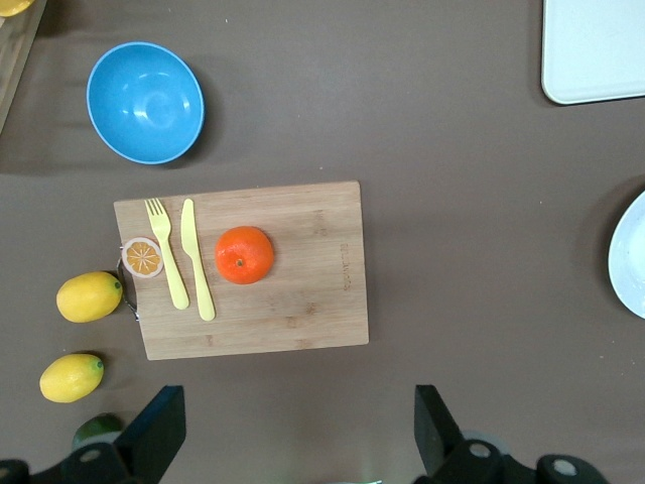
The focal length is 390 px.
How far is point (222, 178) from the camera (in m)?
0.527
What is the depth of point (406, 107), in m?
0.506
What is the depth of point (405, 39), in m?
0.487
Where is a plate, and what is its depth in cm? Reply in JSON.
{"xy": [628, 241], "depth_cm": 54.0}
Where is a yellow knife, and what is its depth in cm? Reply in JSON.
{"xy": [188, 229], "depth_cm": 52.8}
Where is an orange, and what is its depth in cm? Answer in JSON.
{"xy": [243, 249], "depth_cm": 48.2}
